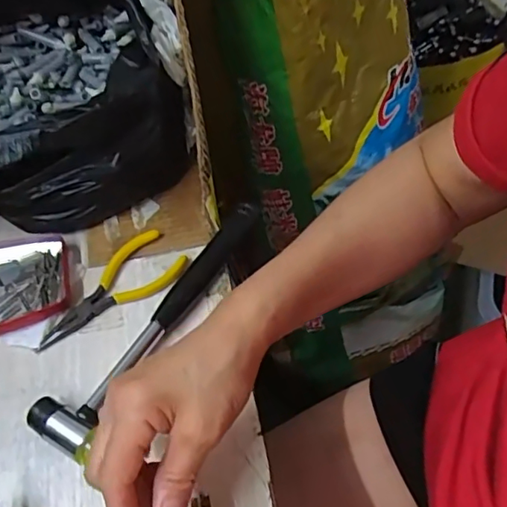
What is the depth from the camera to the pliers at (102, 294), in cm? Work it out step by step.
Edges: (36, 350), (189, 259)
True span across the line of sight ≈ 13.6 cm
Apparent span = √((189 − 36)² + (350 − 259)²) = 178 px
Focal length ≈ 550 px
Distance = focal length × true span / apparent span = 550 × 13.6 / 178 = 42.0 cm
